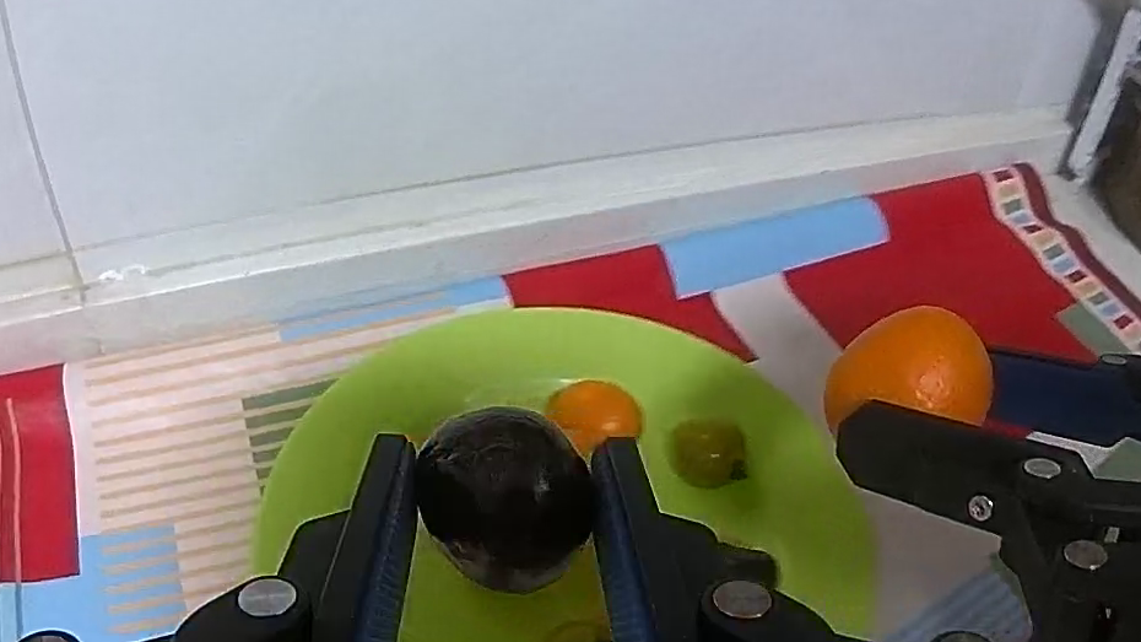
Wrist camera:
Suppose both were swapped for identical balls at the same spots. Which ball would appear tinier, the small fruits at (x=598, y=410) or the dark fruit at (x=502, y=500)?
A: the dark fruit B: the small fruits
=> B
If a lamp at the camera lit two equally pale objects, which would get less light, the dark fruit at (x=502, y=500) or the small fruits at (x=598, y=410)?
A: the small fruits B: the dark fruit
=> A
